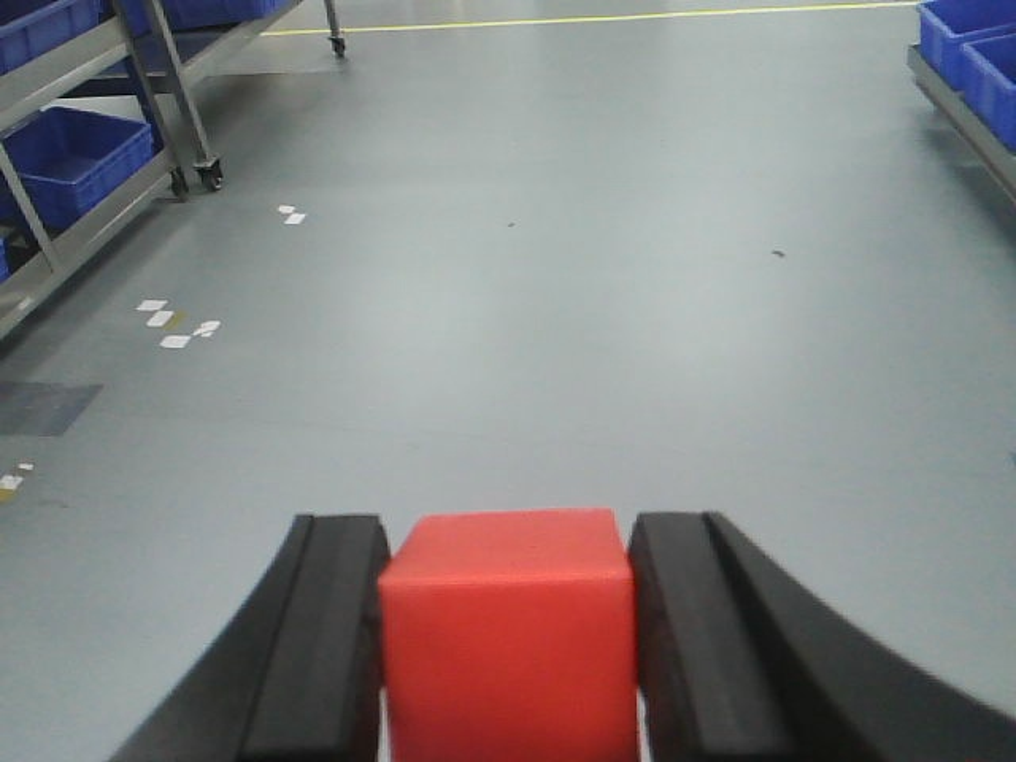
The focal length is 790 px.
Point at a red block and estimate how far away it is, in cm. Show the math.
Location: (510, 607)
Edge pixels: (383, 641), (634, 634)
Apparent size = sqrt((634 - 383)^2 + (641 - 634)^2) = 251 px
Physical size ≈ 3.3 cm
Depth = focal length * physical size / apparent size = 790 * 3.3 / 251 = 10.4 cm
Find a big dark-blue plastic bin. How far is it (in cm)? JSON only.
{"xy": [72, 157], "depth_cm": 246.1}
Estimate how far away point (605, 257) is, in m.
2.01
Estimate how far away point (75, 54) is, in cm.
212.4
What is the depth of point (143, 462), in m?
1.60
